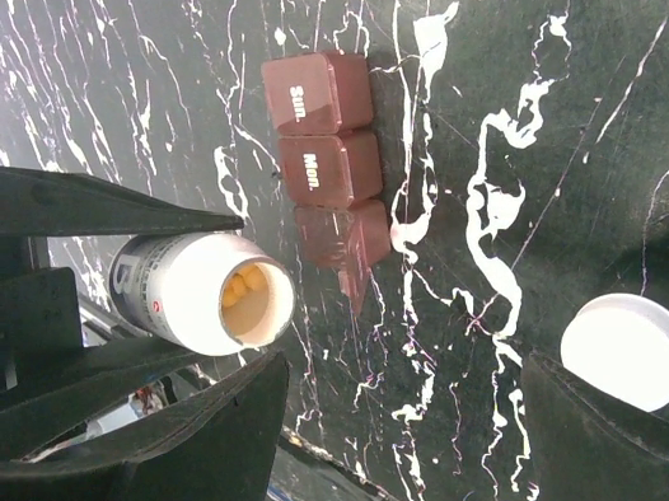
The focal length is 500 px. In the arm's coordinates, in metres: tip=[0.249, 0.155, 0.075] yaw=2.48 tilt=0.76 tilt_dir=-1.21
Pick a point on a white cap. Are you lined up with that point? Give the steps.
White cap: at (626, 345)
Spot straight below the gripper: (506, 287)
Offset right in the picture ≈ 0.049 m
Offset up in the picture ≈ 0.000 m
Picture right, in the arm's axes = (cos(yaw), sin(yaw)) = (cos(2.48), sin(2.48)) = (-0.789, 0.614)
Picture up, in the arm's axes = (-sin(yaw), cos(yaw)) = (-0.614, -0.789)
Move = offset right × picture right + offset up × picture up = 0.049 × (-0.789, 0.614) + 0.000 × (-0.614, -0.789) = (-0.039, 0.030) m
Target = tip + move = (0.249, 0.155) + (-0.039, 0.030) = (0.210, 0.185) m
Length of the move = √((-0.039)² + 0.030²) = 0.049 m
Lined up (within 0.02 m)? 0.049 ≥ 0.02, so no
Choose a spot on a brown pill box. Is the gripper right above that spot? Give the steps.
Brown pill box: at (318, 93)
Spot straight below the gripper: (506, 287)
Offset right in the picture ≈ -0.070 m
Offset up in the picture ≈ 0.067 m
Picture right, in the arm's axes = (cos(yaw), sin(yaw)) = (cos(2.48), sin(2.48)) = (-0.789, 0.614)
Picture up, in the arm's axes = (-sin(yaw), cos(yaw)) = (-0.614, -0.789)
Move = offset right × picture right + offset up × picture up = -0.070 × (-0.789, 0.614) + 0.067 × (-0.614, -0.789) = (0.014, -0.096) m
Target = tip + move = (0.249, 0.155) + (0.014, -0.096) = (0.263, 0.059) m
Length of the move = √(0.014² + (-0.096)²) = 0.097 m
Lined up (within 0.02 m)? 0.097 ≥ 0.02, so no
